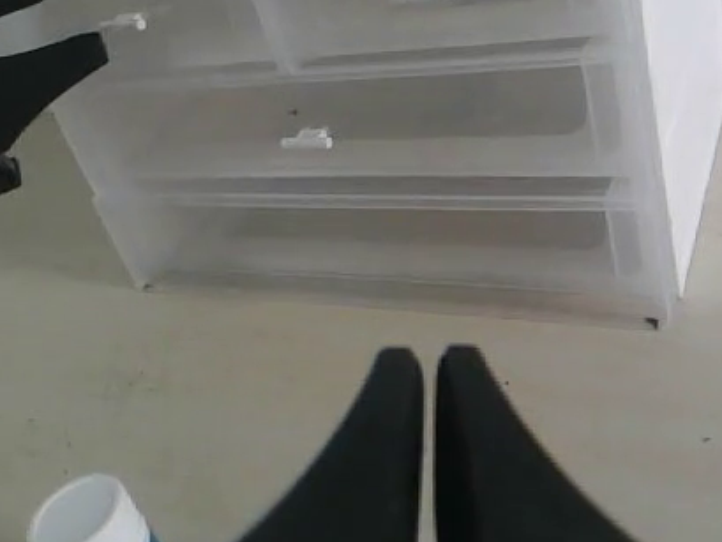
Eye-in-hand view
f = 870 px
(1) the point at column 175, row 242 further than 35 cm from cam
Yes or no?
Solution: Yes.
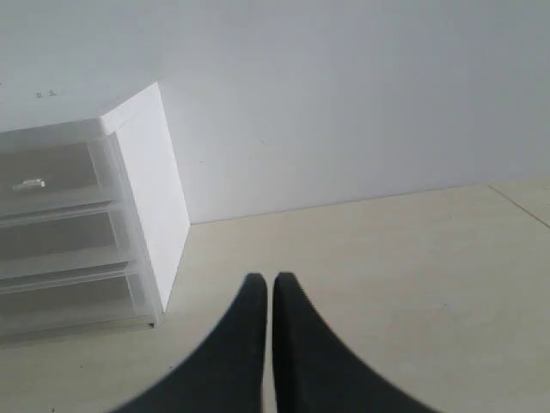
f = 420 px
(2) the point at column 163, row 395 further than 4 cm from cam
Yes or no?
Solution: Yes.
